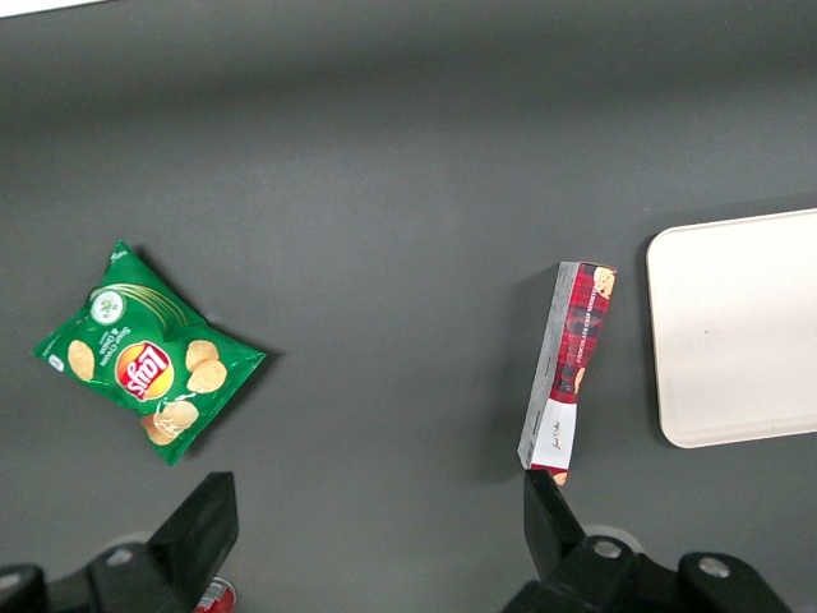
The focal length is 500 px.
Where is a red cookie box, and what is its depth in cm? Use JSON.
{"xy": [572, 364], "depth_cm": 49.7}
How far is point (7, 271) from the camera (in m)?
0.553
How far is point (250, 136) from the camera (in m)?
0.547
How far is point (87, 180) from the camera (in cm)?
54.5
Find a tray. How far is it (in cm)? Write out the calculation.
Position in the image: (741, 326)
Edge pixels: (730, 220), (748, 439)
Size in pixels = sqrt((748 - 730)^2 + (439 - 220)^2) = 220 px
Physical size: about 26.7 cm
Depth = focal length * physical size / size in pixels = 500 * 26.7 / 220 = 60.7 cm
